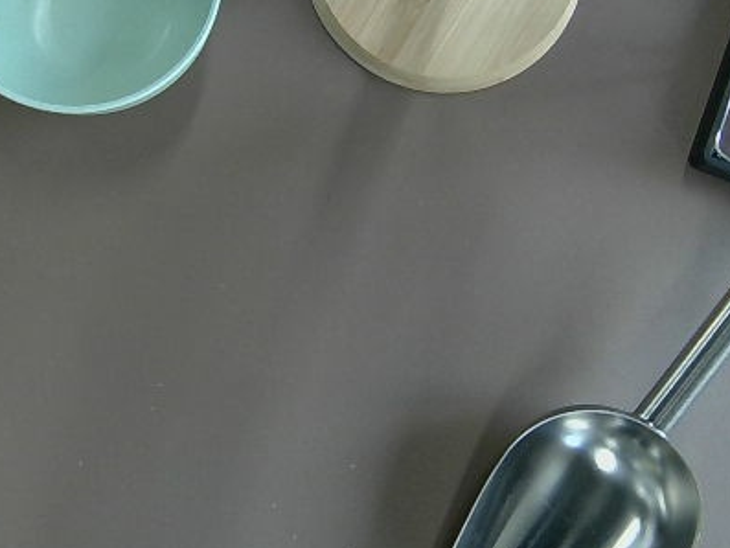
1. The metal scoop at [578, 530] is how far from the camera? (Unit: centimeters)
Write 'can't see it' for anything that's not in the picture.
41.8
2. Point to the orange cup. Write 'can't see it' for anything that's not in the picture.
can't see it
